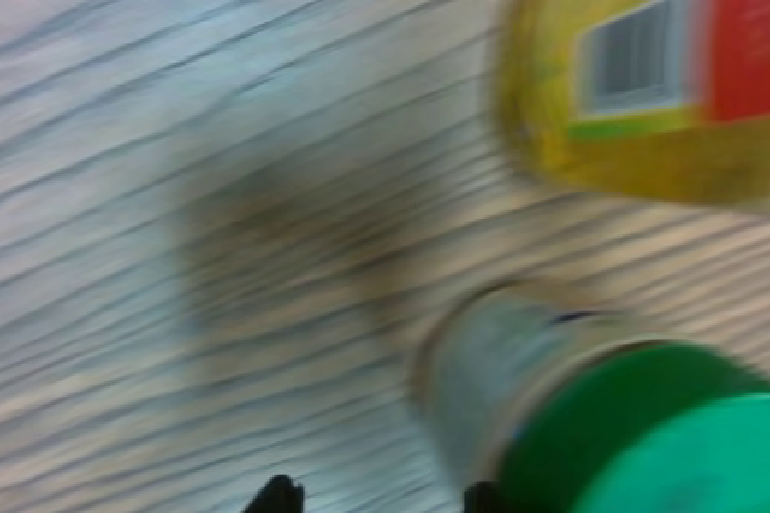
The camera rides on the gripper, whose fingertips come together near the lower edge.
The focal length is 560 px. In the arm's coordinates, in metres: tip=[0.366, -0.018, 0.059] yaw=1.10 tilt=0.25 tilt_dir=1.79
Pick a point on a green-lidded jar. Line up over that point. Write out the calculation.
Green-lidded jar: pixel (695, 481)
Where the gripper would land: (353, 366)
Error right in the image ≈ 0.046 m
Error up in the image ≈ 0.008 m (as if seen from straight overhead; perspective puts the point's pixel below the landing spot)
Image right, in the arm's axes = (cos(yaw), sin(yaw)) = (cos(1.10), sin(1.10)) = (0.454, 0.891)
Image up, in the arm's axes = (-sin(yaw), cos(yaw)) = (-0.891, 0.454)
Move = error right × image right + error up × image up = 0.046 × (0.454, 0.891) + 0.008 × (-0.891, 0.454) = (0.014, 0.045) m
Target = tip + move = (0.366, -0.018) + (0.014, 0.045) = (0.380, 0.027) m
Length of the move = √(0.014² + 0.045²) = 0.047 m
Lined up before moving (within 0.02 m)? 0.047 ≥ 0.02, so no
